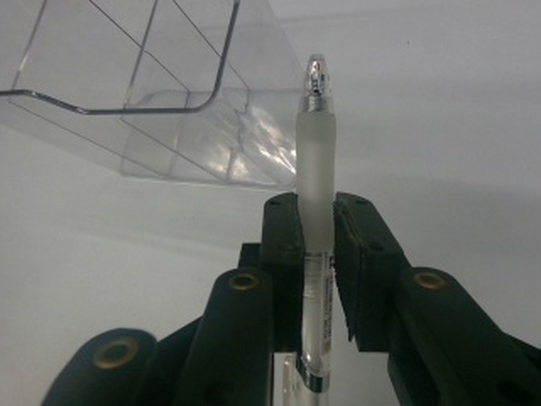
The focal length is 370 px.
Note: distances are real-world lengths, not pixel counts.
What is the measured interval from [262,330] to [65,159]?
0.260 metres

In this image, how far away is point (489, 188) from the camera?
0.501 ft

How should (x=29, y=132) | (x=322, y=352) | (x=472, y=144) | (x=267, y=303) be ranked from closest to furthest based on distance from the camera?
1. (x=267, y=303)
2. (x=322, y=352)
3. (x=472, y=144)
4. (x=29, y=132)

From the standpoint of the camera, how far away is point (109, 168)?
0.775 feet

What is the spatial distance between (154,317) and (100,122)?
11.1cm

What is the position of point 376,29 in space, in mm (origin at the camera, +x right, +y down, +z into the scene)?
(56, -92, 192)

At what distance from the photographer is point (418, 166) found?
6.56 inches

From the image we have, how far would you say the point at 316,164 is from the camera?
0.091 m

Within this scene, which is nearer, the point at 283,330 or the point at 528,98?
the point at 283,330

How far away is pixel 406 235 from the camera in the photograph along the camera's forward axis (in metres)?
0.161

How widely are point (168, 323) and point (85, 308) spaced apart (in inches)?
2.44

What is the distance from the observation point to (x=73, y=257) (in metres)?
0.239

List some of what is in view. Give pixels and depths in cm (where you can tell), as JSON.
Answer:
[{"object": "organizer", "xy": [93, 93]}, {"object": "pen", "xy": [315, 170], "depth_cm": 9.1}]

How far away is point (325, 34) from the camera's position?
0.669 ft

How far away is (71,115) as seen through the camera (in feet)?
0.459

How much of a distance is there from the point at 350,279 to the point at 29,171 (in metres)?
0.284

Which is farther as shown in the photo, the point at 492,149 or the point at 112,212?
the point at 112,212

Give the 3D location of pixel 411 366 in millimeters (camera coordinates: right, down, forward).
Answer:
(25, 29, 65)
